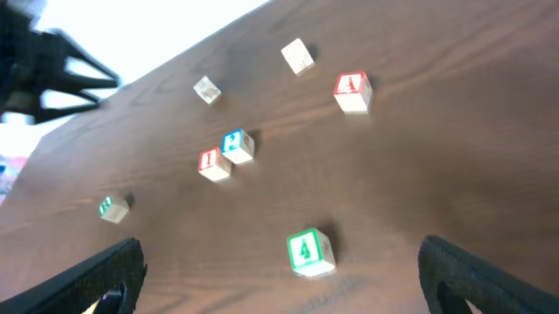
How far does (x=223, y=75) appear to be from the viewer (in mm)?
506

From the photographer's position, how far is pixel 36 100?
11.28 inches

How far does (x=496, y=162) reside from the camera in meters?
0.225

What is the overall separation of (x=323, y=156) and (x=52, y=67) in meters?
0.280

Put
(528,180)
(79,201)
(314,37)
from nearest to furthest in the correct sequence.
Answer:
(528,180) < (314,37) < (79,201)

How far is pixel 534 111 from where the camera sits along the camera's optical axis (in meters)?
0.229

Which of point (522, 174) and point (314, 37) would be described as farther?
point (314, 37)

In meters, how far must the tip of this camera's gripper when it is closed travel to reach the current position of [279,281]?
0.196

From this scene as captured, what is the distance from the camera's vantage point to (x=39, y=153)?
2.755 feet

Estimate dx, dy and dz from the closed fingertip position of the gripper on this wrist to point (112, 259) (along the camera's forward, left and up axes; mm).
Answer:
(-15, 47, 5)

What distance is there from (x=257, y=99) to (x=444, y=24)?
0.251m

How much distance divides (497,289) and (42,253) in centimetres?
70.6

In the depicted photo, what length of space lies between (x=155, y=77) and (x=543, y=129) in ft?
2.224

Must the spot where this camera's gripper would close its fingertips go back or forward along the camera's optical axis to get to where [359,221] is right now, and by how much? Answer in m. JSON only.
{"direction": "forward", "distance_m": 0.165}

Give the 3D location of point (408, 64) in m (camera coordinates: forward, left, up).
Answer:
(0.314, -0.147, 0.101)

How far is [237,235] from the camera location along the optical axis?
0.322 meters

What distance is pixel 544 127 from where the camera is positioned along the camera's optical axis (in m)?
0.219

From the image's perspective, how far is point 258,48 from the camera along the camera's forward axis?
1.612ft

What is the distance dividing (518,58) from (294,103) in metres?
0.232

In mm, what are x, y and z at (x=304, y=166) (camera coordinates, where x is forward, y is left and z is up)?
(321, -31, -12)

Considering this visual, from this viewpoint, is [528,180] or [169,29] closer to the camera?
[528,180]

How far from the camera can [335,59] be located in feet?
1.241

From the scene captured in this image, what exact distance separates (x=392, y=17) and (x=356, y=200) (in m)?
0.251

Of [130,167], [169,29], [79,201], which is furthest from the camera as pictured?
[169,29]

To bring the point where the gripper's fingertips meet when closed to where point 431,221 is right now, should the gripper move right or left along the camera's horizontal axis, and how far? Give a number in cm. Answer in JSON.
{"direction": "right", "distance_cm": 12.6}

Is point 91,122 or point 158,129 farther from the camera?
point 91,122

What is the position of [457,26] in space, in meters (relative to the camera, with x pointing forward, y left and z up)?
(0.305, -0.196, 0.140)
